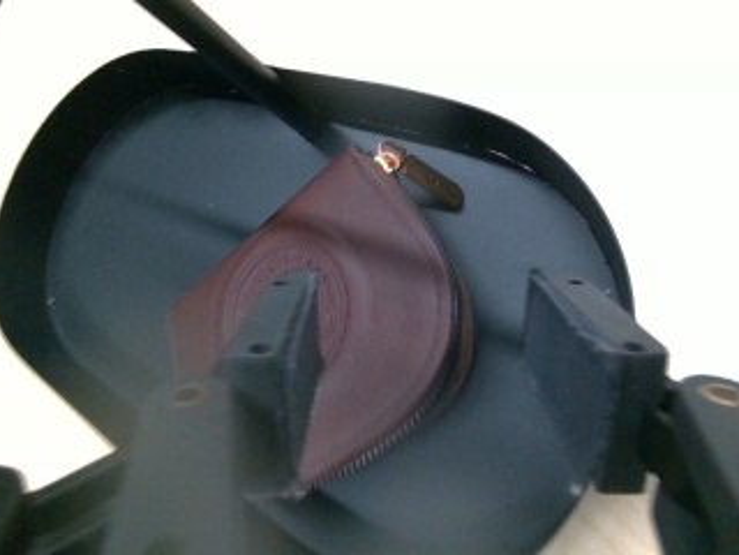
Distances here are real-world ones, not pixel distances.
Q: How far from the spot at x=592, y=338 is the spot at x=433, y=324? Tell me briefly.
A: Around 6.2cm, point to point.
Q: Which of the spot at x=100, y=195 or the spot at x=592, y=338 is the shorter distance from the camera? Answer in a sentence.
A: Pretty sure it's the spot at x=592, y=338.
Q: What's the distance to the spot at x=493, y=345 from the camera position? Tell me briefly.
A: Looks like 15.9cm.
